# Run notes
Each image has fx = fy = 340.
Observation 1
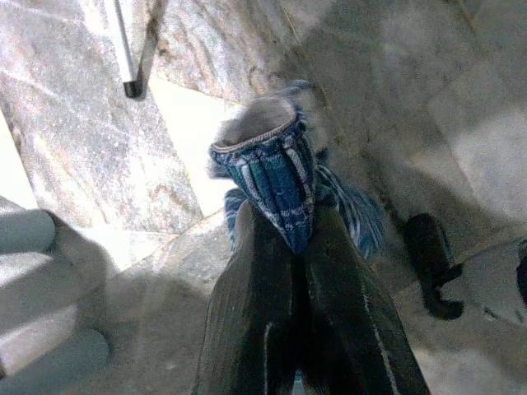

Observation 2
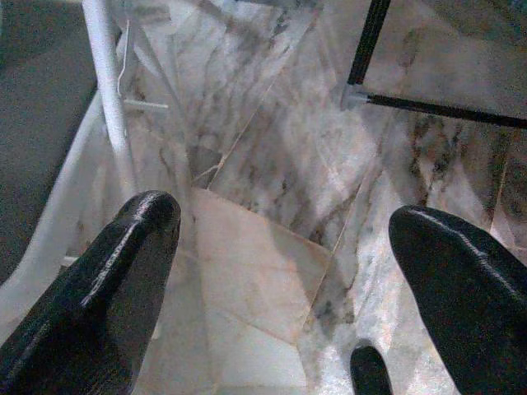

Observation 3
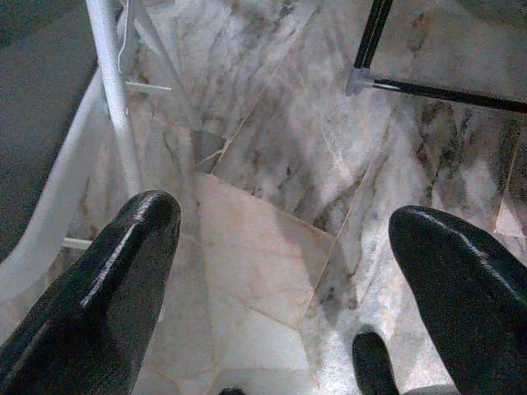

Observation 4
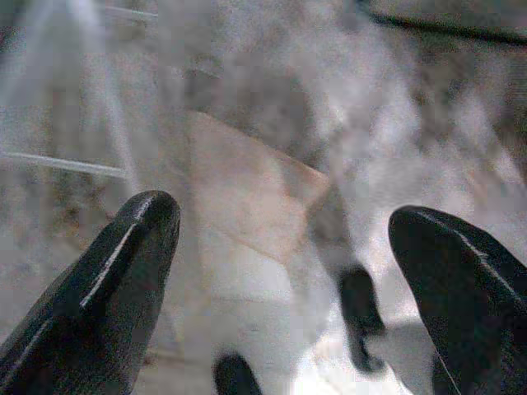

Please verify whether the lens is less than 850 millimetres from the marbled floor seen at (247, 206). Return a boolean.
true

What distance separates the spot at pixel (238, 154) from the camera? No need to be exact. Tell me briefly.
698 millimetres, roughly.

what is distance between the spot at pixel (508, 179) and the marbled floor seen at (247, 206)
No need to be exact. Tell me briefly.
Somewhere around 559 millimetres.

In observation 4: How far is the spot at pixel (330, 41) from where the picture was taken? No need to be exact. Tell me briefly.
Maybe 784 millimetres.

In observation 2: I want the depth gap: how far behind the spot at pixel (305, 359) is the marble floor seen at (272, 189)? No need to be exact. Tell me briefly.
My estimate is 117 millimetres.

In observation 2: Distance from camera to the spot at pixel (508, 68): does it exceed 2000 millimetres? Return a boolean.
false

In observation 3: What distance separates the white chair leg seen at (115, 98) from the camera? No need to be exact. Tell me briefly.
Depth: 333 millimetres.

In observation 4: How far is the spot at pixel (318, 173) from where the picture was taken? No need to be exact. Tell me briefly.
The spot at pixel (318, 173) sits about 691 millimetres away.

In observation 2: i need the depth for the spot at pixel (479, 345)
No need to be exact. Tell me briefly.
Somewhere near 67 millimetres.

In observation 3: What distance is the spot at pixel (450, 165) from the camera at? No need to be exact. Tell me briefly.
Maybe 768 millimetres.

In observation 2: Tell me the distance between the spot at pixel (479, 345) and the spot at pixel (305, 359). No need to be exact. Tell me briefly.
Best guess: 630 millimetres.

